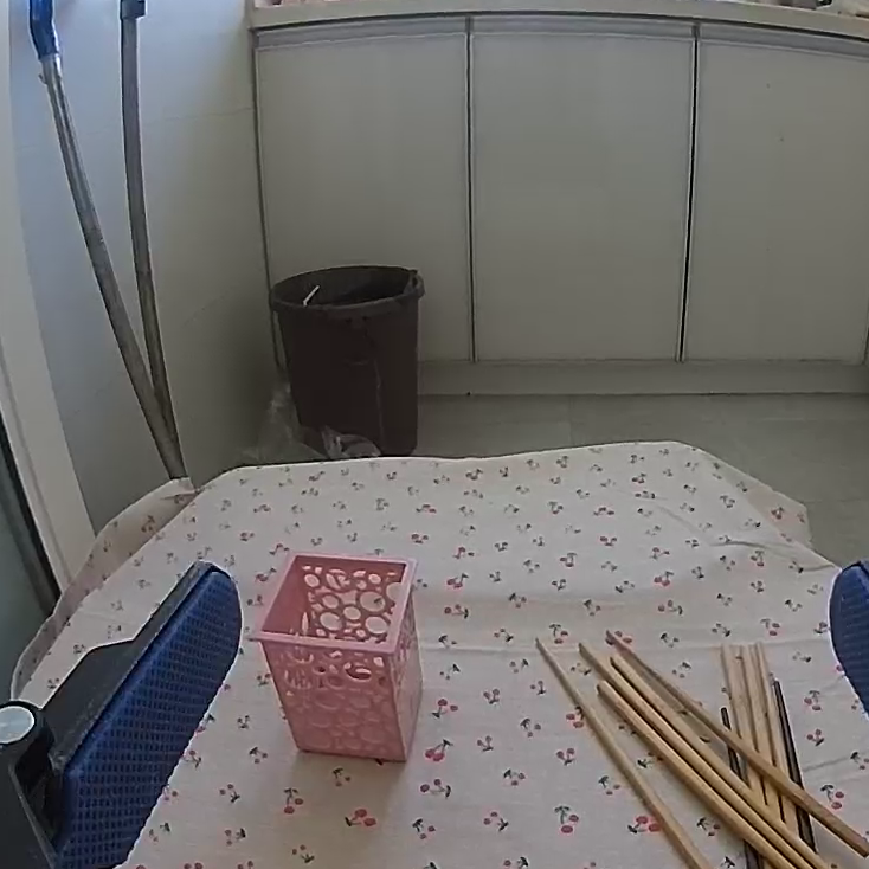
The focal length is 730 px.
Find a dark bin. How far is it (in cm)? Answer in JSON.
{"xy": [351, 324], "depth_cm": 109.1}
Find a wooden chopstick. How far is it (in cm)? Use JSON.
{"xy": [654, 805], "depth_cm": 34.2}
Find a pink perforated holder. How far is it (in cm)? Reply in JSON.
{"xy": [358, 693], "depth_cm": 35.1}
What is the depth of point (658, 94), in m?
1.237
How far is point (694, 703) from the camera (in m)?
0.408
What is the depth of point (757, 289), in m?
1.380
